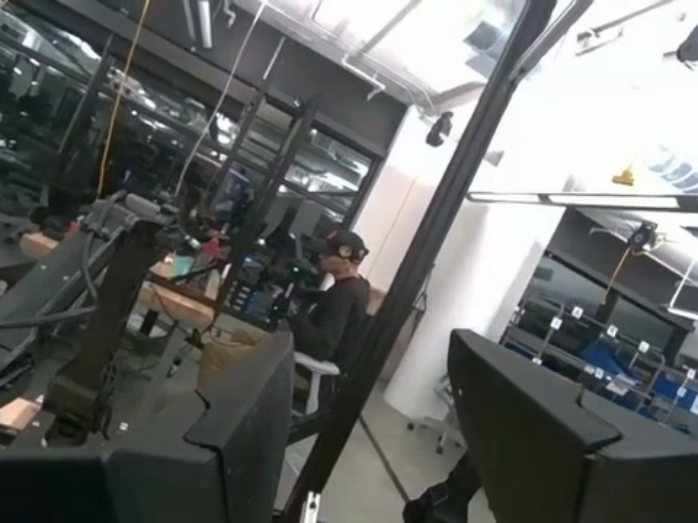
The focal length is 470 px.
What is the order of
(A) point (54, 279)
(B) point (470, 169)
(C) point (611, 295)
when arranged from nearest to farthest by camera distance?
(A) point (54, 279) < (B) point (470, 169) < (C) point (611, 295)

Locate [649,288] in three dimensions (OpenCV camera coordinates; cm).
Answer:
(328.5, 29.5, 521.5)

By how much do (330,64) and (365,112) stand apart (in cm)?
60.3

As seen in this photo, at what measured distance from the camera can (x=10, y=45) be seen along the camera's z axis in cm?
422.1

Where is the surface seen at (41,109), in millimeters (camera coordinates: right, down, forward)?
(-2889, -1429, 4308)

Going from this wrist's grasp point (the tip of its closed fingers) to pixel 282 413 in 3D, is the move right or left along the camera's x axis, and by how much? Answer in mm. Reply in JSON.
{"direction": "left", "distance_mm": 19}

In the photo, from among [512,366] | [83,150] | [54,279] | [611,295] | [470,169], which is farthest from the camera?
[611,295]

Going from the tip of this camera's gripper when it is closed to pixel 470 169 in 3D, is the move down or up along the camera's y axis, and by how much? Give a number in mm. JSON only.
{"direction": "up", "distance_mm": 165}

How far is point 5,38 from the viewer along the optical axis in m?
4.207

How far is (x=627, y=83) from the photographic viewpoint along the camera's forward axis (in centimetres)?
324.3

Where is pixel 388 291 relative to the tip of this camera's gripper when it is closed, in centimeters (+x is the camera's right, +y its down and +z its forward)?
(5.7, 2.8, 65.1)

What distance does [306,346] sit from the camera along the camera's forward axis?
98.11 inches

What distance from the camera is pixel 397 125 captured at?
200.28 inches

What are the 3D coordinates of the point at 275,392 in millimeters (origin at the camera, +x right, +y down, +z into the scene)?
(-13, 23, 82)

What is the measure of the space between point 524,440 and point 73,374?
67.8 centimetres

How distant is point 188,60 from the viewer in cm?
454.3

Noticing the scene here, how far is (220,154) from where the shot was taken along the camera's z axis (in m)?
4.601

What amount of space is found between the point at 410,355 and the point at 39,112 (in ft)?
14.335

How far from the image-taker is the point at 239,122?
4.642 m

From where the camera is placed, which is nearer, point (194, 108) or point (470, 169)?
point (470, 169)

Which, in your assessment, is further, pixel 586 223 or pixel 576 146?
pixel 586 223

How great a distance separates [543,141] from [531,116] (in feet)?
0.739

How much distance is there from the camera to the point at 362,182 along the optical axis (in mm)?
5108

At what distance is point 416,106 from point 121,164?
9.805ft

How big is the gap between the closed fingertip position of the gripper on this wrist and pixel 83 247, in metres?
0.462

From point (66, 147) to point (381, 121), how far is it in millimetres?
3137

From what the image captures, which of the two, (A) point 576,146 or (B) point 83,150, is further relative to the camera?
(B) point 83,150
